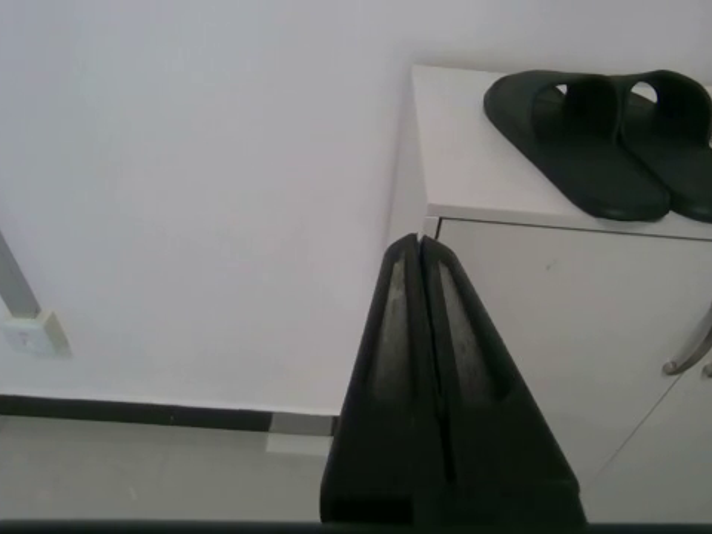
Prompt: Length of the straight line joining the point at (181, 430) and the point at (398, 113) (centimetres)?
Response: 53.1 centimetres

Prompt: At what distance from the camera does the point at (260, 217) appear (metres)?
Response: 0.468 metres

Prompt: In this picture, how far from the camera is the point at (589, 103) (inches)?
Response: 10.7 inches

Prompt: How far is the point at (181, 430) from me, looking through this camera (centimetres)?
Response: 68.1 centimetres

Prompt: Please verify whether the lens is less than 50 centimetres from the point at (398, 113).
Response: yep

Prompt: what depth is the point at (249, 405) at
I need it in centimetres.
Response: 65.9 centimetres

